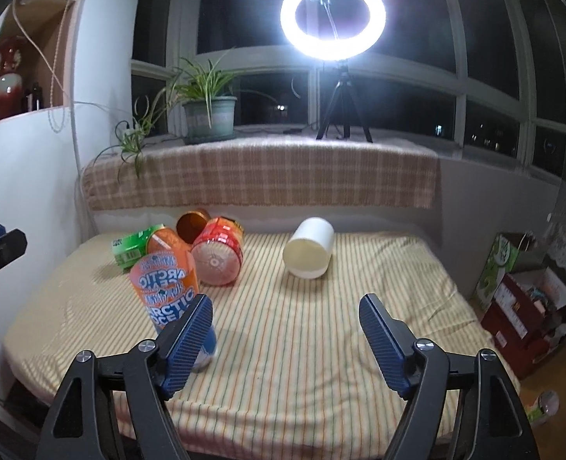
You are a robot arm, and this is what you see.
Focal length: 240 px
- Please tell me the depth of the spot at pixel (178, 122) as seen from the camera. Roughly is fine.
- 107 centimeters.
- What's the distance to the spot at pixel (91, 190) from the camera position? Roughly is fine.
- 51 centimeters.
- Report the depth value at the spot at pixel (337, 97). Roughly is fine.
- 48 centimeters.
